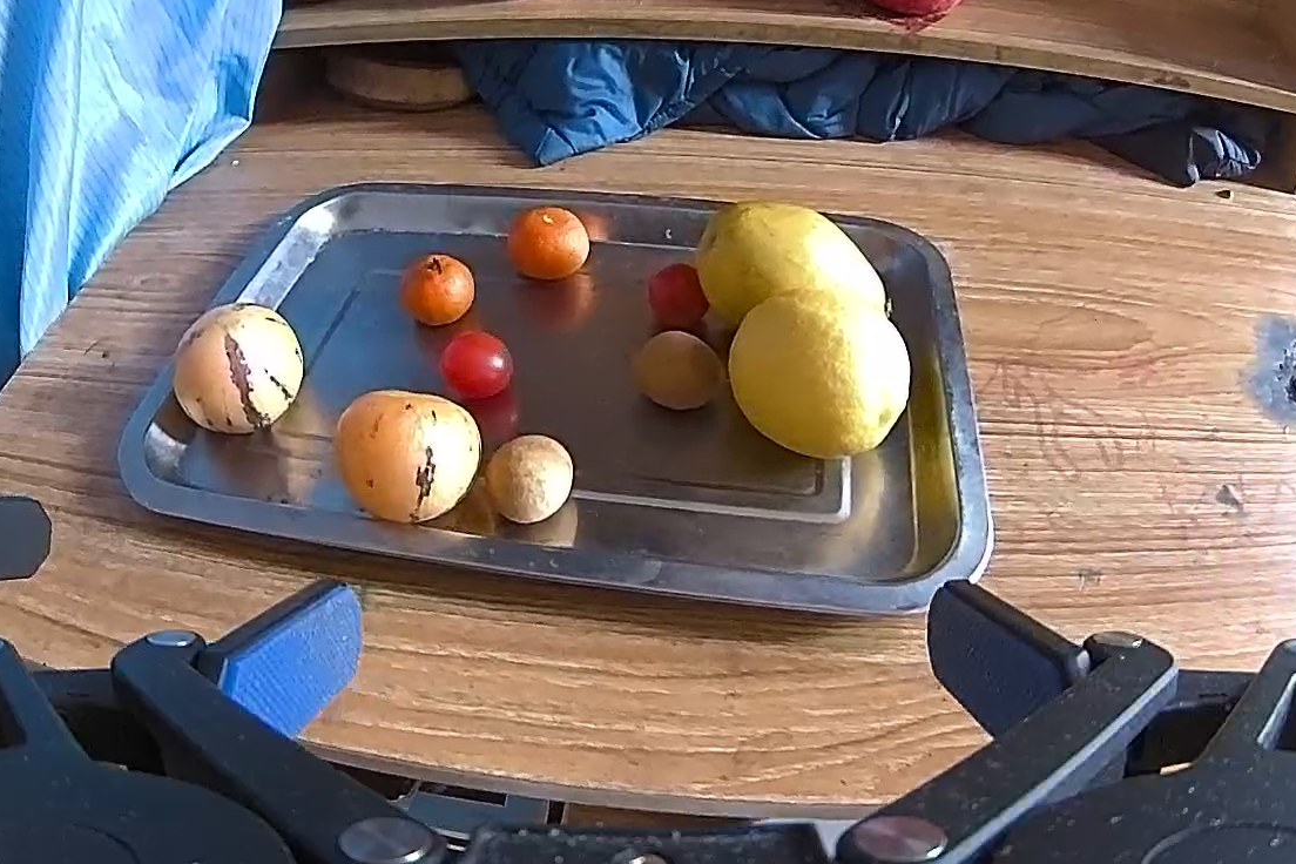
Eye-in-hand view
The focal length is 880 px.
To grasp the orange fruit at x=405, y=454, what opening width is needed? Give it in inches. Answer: That'd be about 1.8 inches.
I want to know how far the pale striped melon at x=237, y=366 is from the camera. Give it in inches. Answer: Around 11.1 inches.
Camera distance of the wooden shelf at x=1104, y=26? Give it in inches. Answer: 17.2 inches, roughly.
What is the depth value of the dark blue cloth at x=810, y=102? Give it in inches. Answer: Approximately 17.8 inches.
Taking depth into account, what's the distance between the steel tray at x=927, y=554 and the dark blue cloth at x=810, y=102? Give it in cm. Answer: About 28.2 centimetres, straight-line.
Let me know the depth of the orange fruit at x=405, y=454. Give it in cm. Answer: Roughly 24.6 centimetres.
